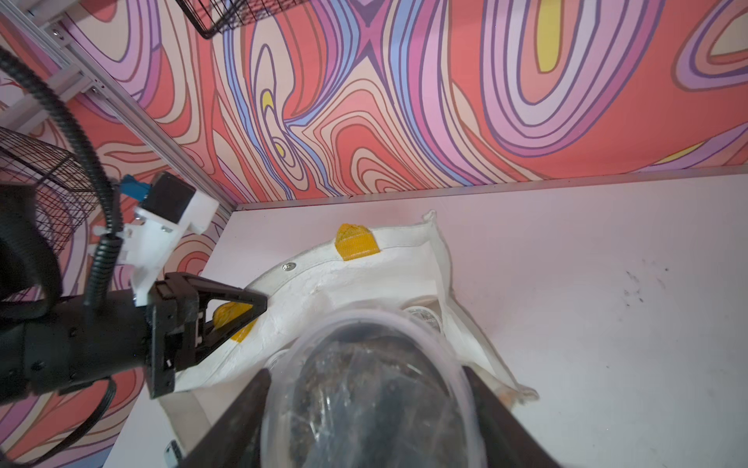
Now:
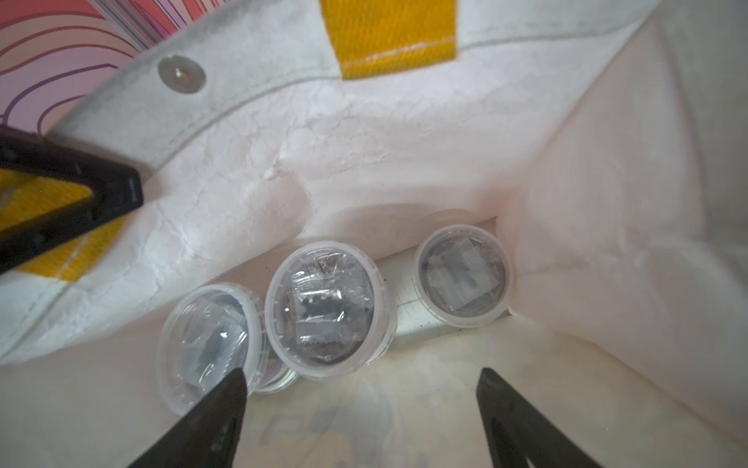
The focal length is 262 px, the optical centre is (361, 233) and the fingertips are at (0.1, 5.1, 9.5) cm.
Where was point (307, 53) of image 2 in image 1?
[330, 255]
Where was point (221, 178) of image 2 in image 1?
[292, 296]
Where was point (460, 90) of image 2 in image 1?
[385, 258]
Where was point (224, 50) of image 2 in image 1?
[303, 258]
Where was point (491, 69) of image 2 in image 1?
[393, 252]
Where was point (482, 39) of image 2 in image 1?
[386, 247]
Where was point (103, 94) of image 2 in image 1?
[263, 275]
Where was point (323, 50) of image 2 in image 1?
[336, 254]
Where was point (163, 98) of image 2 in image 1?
[281, 273]
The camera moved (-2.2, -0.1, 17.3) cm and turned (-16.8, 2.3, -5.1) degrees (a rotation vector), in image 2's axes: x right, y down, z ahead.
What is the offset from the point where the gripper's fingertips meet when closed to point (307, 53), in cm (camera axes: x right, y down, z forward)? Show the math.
Match in image 1: (330, 255)
Lens distortion: small, but non-square pixels can throw off triangulation
Estimated depth ≈ 10.0 cm
Right of the camera ≈ -2.1 cm
Down from the camera ≈ -6.4 cm
From the fingertips = (right, down, depth) − fingertips = (-2.1, -6.4, 10.0) − (0.1, 5.1, 9.5) = (-2.2, -11.5, 0.5) cm
Is that point where the fingertips would close? no
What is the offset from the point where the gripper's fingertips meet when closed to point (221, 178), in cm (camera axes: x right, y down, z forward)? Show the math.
Match in image 1: (292, 296)
Lens distortion: small
Without the rotation = (292, 296) rotated by (16.8, -2.3, 5.1) degrees = (280, 212)
Disparity in x = 280 − 221 = 59 px
Pixels from centre = 280 − 361 = -81 px
Depth = (focal length × move right − pixels from centre × move ahead) ÷ disparity = (262 × (-2.2) − (-81) × 17.3) ÷ 59 = (-576.4 − (-1401.3)) ÷ 59 = 824.9 ÷ 59 = 14.0 cm
Right of the camera = (x − centre x) × depth ÷ focal length = (221 − 361) × 14.0 ÷ 262 = -7.5 cm
Down from the camera = (y − centre y) × depth ÷ focal length = (178 − 233) × 14.0 ÷ 262 = -2.9 cm
From the fingertips = (right, down, depth) − fingertips = (-7.5, -2.9, 14.0) − (0.1, 5.1, 9.5) = (-7.6, -8.0, 4.5) cm
Is that point where the fingertips would close? no
